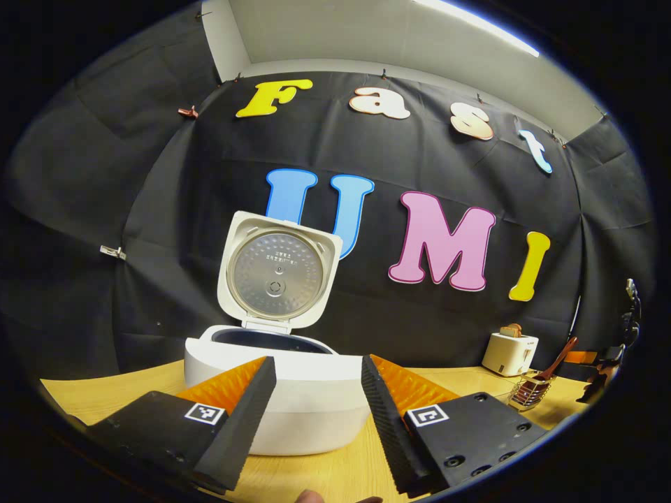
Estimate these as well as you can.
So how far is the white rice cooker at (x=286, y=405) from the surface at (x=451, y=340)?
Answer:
Estimated: 70 cm.
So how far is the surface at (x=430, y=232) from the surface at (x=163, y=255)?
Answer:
Estimated: 88 cm.
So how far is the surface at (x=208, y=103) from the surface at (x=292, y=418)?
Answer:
Estimated: 123 cm.
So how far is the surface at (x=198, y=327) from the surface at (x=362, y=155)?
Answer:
Estimated: 86 cm.
